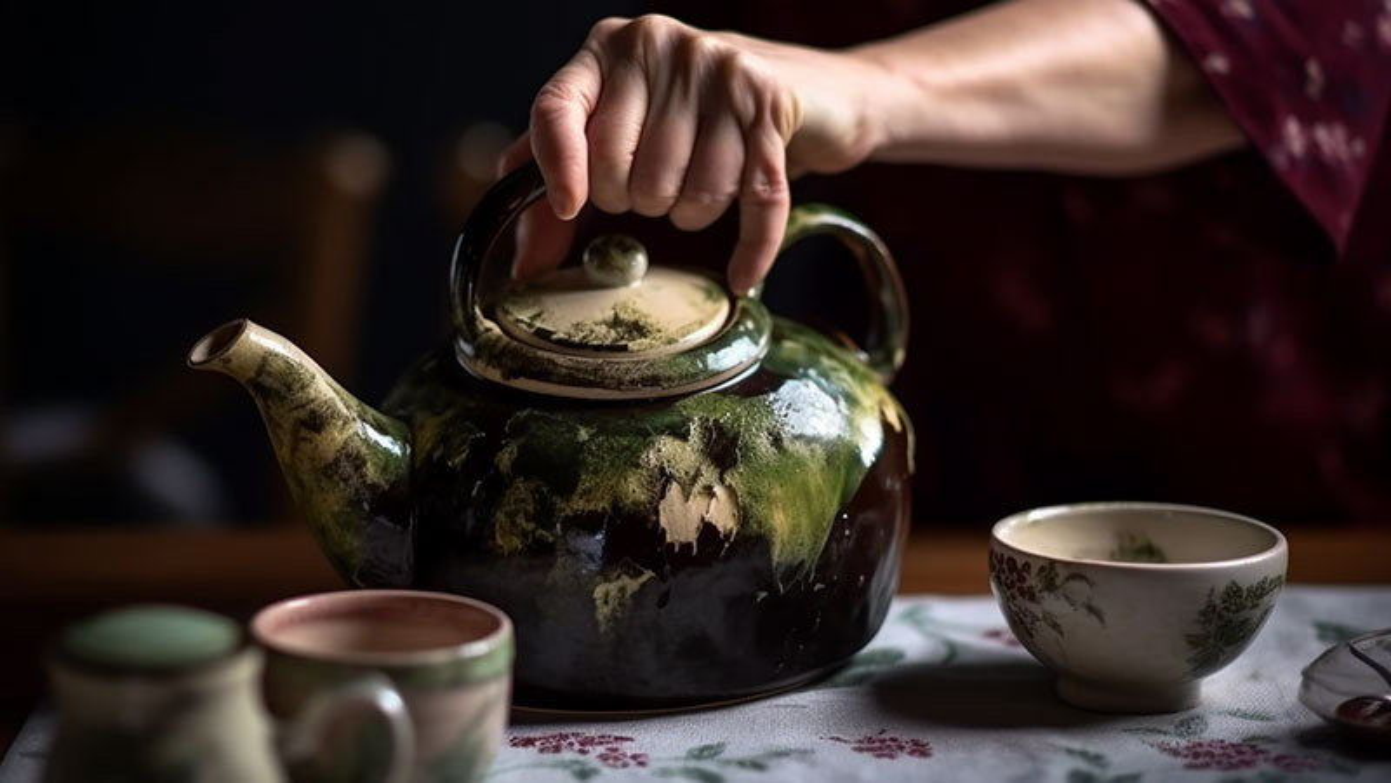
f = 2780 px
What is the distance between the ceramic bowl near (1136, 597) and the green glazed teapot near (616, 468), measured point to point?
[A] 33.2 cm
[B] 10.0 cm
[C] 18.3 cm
C
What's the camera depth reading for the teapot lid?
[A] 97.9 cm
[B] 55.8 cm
A
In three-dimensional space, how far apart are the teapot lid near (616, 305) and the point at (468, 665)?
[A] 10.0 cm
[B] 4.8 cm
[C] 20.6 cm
C
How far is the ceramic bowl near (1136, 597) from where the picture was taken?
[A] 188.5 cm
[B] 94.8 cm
B
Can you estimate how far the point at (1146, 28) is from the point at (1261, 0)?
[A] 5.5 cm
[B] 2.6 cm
A
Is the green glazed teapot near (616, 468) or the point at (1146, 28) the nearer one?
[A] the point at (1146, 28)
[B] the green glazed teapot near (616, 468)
B
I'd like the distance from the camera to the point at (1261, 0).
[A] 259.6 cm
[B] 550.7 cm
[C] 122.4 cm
C
